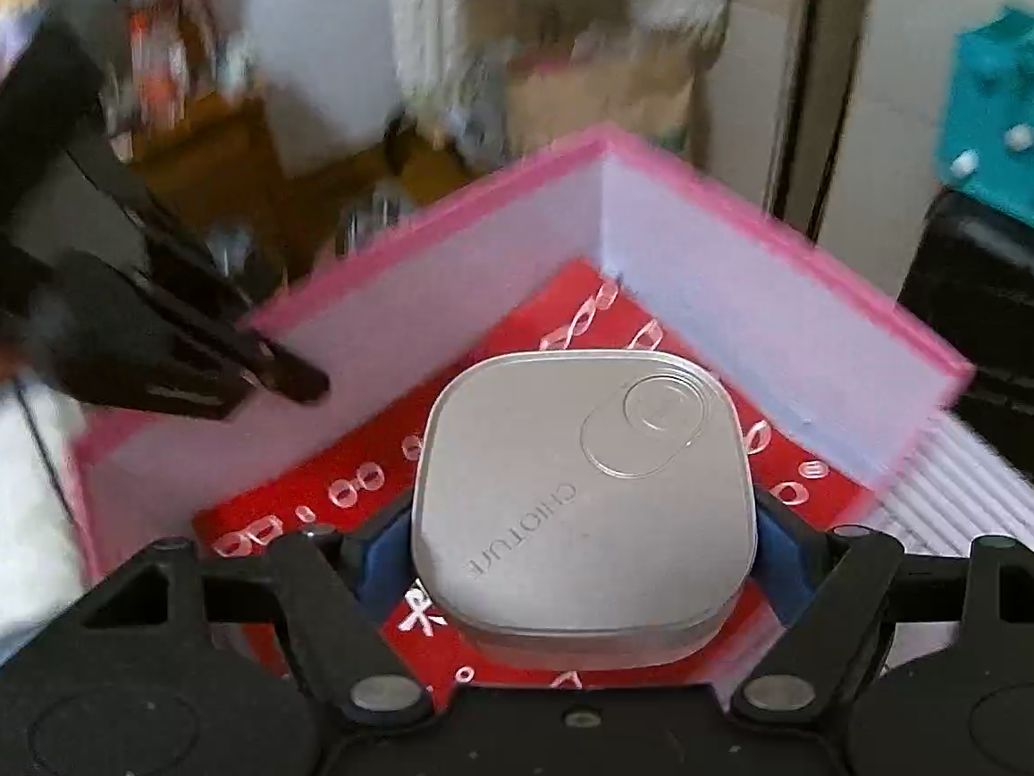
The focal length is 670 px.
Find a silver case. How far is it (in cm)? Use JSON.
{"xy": [585, 502], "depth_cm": 11.8}
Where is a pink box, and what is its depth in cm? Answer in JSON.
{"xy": [769, 306], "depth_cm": 29.8}
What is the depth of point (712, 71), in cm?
122.7
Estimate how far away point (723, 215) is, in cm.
29.7
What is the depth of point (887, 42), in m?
0.807
